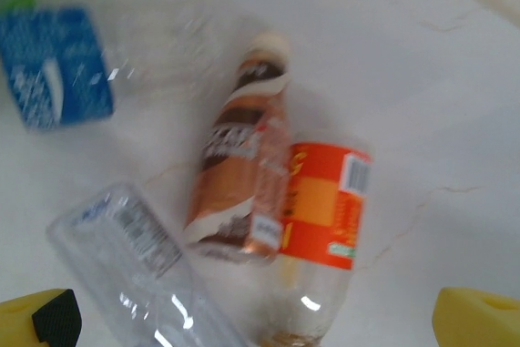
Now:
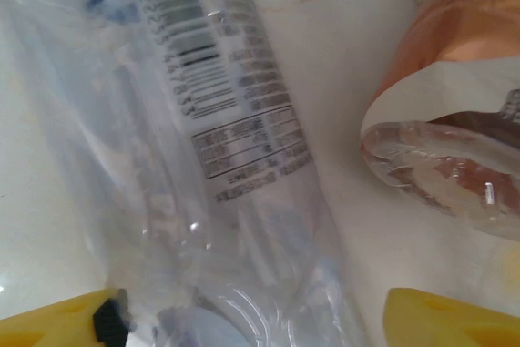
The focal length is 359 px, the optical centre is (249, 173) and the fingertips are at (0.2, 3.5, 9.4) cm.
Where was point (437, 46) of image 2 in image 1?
[195, 211]
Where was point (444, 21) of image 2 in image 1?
[198, 199]
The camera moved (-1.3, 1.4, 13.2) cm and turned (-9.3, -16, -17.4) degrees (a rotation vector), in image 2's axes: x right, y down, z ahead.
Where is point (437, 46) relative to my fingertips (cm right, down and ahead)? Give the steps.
Match in image 1: (195, 211)
Lens distortion: small
Without the rotation = (195, 211) rotated by (9.3, 16, 17.4) degrees = (295, 150)
Disparity in x = 295 - 437 = -142 px
Pixels from centre = 295 - 249 = 46 px
Depth = (focal length * move right - pixels from centre * move ahead) / disparity = (359 * (-1.3) - 46 * 13.2) / (-142) = (-466.7 - 607.2) / (-142) = -1073.9 / (-142) = 7.6 cm
Right of the camera = (x - centre x) * depth / focal length = (437 - 249) * 7.6 / 359 = 4.0 cm
Down from the camera = (y - centre y) * depth / focal length = (46 - 173) * 7.6 / 359 = -2.7 cm
Offset = (right, down, depth) - fingertips = (4.0, -2.7, 7.6) - (0.2, 3.5, 9.4) = (3.8, -6.2, -1.8) cm
Between the fingers? no
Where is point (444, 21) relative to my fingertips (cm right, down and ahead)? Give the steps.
Match in image 1: (198, 199)
Lens distortion: small
Without the rotation = (198, 199) rotated by (9.3, 16, 17.4) degrees = (301, 140)
Disparity in x = 301 - 444 = -143 px
Pixels from centre = 301 - 249 = 52 px
Depth = (focal length * move right - pixels from centre * move ahead) / disparity = (359 * (-1.3) - 52 * 13.2) / (-143) = (-466.7 - 686.4) / (-143) = -1153.1 / (-143) = 8.1 cm
Right of the camera = (x - centre x) * depth / focal length = (444 - 249) * 8.1 / 359 = 4.4 cm
Down from the camera = (y - centre y) * depth / focal length = (21 - 173) * 8.1 / 359 = -3.4 cm
Offset = (right, down, depth) - fingertips = (4.4, -3.4, 8.1) - (0.2, 3.5, 9.4) = (4.2, -6.9, -1.3) cm
Between the fingers? no
